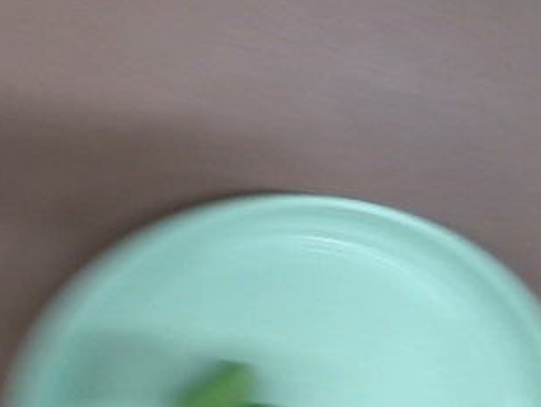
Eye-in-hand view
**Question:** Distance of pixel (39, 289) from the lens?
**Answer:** 237 mm.

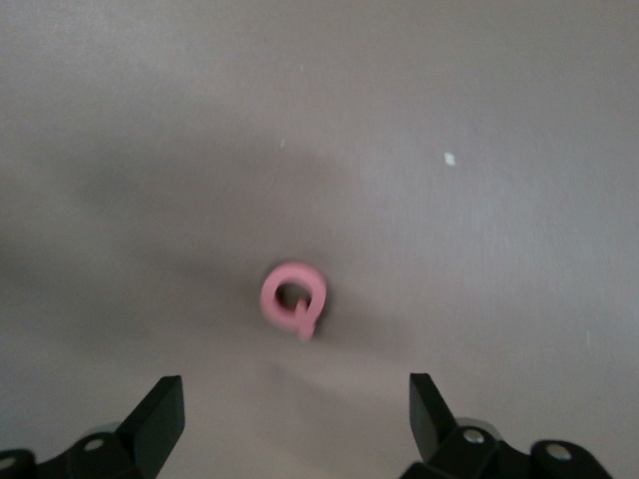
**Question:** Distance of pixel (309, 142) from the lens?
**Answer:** 188 mm.

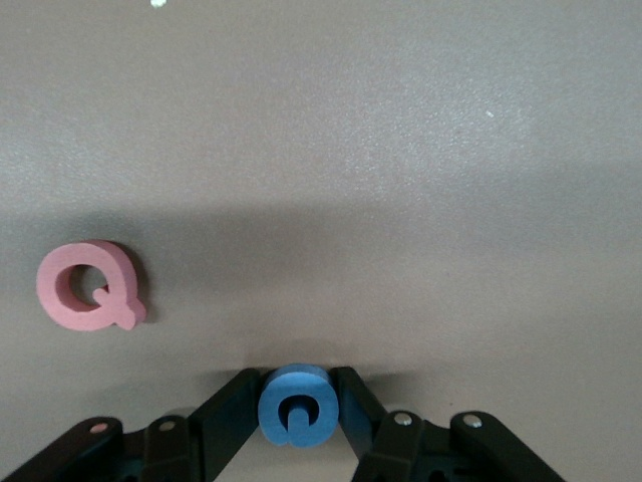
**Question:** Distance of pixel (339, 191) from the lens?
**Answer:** 140 mm.

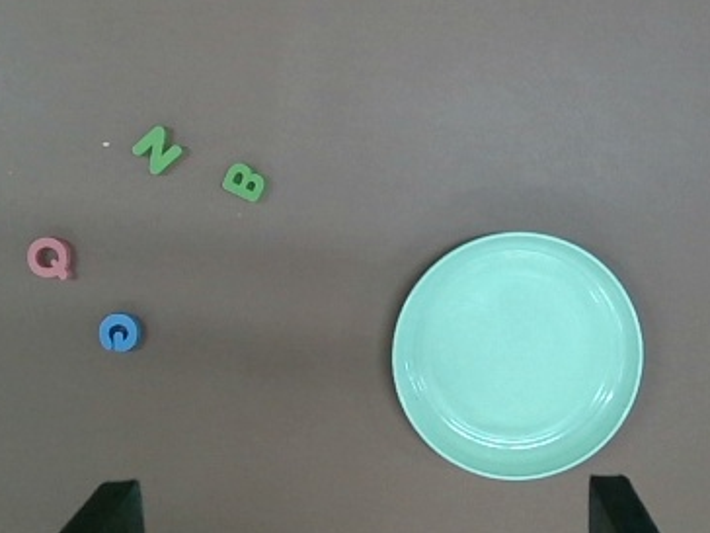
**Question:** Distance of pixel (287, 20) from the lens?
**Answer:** 595 mm.

